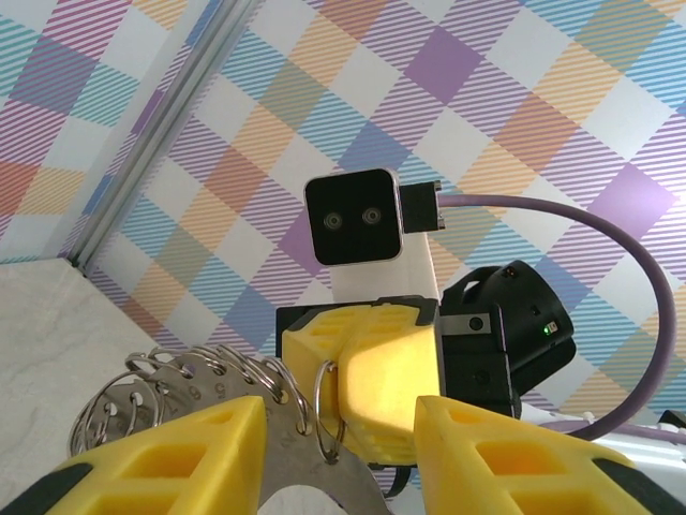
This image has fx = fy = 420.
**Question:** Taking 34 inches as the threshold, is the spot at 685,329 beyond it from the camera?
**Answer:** no

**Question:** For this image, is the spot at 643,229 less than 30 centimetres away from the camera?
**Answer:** no

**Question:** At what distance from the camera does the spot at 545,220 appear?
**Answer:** Around 64.7 centimetres.

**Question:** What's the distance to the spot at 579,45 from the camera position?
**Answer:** Close to 61.2 centimetres.

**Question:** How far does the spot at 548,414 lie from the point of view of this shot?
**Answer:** Looks like 32.1 centimetres.

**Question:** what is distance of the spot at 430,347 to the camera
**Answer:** It's roughly 12.3 centimetres from the lens.

